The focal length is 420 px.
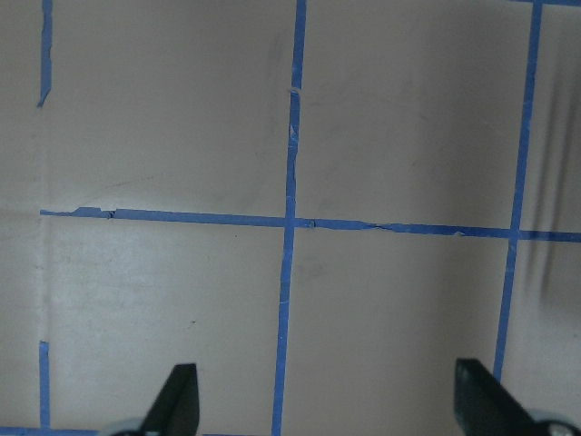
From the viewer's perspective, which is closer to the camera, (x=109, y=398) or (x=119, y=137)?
(x=119, y=137)

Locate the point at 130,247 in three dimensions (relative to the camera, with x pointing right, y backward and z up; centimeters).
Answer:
(-16.7, -42.4, -3.3)

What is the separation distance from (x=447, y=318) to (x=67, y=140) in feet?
1.41

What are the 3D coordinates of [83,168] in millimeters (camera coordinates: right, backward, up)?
(-209, -414, 46)

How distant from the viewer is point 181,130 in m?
0.41

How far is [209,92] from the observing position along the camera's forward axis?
411mm

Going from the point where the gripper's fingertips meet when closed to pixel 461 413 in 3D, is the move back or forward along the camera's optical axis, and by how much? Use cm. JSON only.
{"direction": "back", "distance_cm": 1.9}

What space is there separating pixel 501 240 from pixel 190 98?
0.35m

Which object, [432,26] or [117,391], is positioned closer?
[432,26]

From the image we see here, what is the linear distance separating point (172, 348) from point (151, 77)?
27.5 centimetres

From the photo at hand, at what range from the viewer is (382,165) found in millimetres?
427

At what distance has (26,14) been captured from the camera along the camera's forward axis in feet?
1.30

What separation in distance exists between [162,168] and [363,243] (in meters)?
0.22

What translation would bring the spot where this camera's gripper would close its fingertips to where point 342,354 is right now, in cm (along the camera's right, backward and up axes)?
(3.9, -28.8, -8.9)

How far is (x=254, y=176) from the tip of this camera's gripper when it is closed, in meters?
0.28

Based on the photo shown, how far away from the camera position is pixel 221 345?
1.444 feet

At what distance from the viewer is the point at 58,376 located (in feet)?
1.43

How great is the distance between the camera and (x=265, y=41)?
1.339 feet

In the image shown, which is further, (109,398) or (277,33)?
(109,398)

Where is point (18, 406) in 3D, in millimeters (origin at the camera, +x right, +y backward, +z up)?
(-292, -437, -201)

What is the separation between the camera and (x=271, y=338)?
0.44 meters

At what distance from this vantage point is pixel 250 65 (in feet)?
1.34

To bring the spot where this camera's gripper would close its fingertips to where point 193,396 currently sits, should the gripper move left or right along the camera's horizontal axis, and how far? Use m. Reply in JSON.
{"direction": "left", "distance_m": 0.044}

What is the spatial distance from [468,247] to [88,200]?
39.2cm

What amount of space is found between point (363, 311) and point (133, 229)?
0.25m
